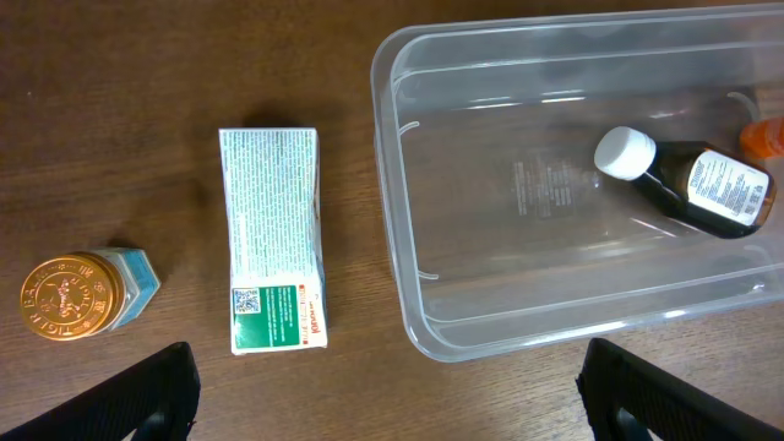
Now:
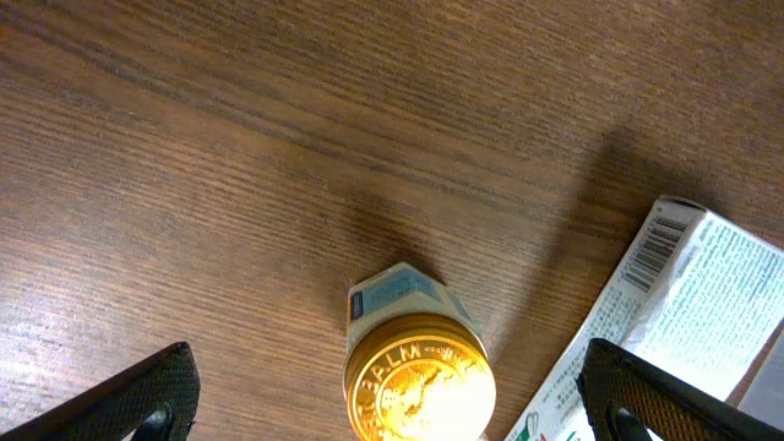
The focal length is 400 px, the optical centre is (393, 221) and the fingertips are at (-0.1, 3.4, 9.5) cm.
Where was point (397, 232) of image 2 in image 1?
[91, 232]
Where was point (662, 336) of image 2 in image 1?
[237, 207]
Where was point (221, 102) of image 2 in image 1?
out of view
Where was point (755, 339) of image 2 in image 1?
[297, 181]
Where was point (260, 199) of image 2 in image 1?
out of view
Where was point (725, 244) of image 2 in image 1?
[241, 140]
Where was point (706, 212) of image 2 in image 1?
[219, 130]
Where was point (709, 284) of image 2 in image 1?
[245, 166]
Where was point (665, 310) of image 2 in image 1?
[229, 191]
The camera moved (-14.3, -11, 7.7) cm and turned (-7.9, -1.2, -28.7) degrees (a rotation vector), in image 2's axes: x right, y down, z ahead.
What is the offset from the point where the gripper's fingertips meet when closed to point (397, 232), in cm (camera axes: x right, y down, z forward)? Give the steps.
In image 1: (91, 232)
Lens distortion: small
Without the rotation = (91, 232) rotated by (7.9, 1.2, 28.7) degrees = (140, 32)
Disparity in x = 140 - 397 = -257 px
Pixels from centre = 140 - 393 = -253 px
Depth = (focal length × move right - pixels from centre × move ahead) / disparity = (400 × (-14.3) - (-253) × 7.7) / (-257) = (-5720 - (-1948.1)) / (-257) = -3771.9 / (-257) = 14.7 cm
Right of the camera = (x - centre x) × depth / focal length = (397 - 393) × 14.7 / 400 = 0.1 cm
Down from the camera = (y - centre y) × depth / focal length = (232 - 221) × 14.7 / 400 = 0.4 cm
Offset = (right, down, depth) - fingertips = (0.1, 0.4, 14.7) - (-0.1, 3.4, 9.5) = (0.2, -3.0, 5.2) cm
Between the fingers? no
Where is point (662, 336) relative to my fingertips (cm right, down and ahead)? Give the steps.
In image 1: (237, 207)
Lens distortion: small
Without the rotation = (237, 207) rotated by (7.9, 1.2, 28.7) degrees = (282, 81)
Disparity in x = 282 - 662 = -380 px
Pixels from centre = 282 - 393 = -111 px
Depth = (focal length × move right - pixels from centre × move ahead) / disparity = (400 × (-14.3) - (-111) × 7.7) / (-380) = (-5720 - (-854.7)) / (-380) = -4865.3 / (-380) = 12.8 cm
Right of the camera = (x - centre x) × depth / focal length = (662 - 393) × 12.8 / 400 = 8.6 cm
Down from the camera = (y - centre y) × depth / focal length = (336 - 221) × 12.8 / 400 = 3.7 cm
Offset = (right, down, depth) - fingertips = (8.6, 3.7, 12.8) - (-0.1, 3.4, 9.5) = (8.7, 0.3, 3.3) cm
Between the fingers? no
